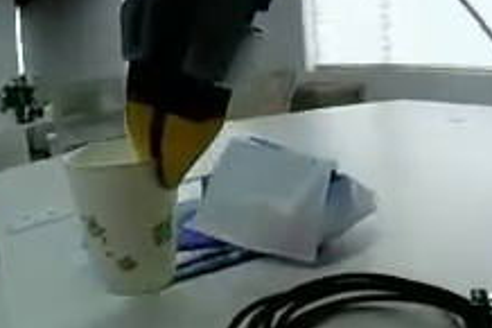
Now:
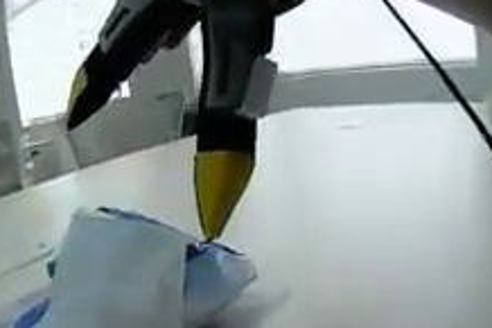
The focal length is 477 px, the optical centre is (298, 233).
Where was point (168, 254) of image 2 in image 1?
[314, 176]
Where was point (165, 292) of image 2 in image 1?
[309, 204]
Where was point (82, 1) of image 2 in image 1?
out of view
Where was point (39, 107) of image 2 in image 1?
hidden
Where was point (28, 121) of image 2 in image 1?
hidden
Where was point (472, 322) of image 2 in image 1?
out of view
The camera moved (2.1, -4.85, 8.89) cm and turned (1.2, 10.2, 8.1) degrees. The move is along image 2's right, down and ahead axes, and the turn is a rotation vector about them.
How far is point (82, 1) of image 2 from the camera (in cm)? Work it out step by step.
In image 1: out of view, so can't triangulate
Depth by eye ≈ 334.8 cm
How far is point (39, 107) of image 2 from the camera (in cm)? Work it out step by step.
In image 1: hidden, so can't triangulate
Depth by eye ≈ 397.8 cm
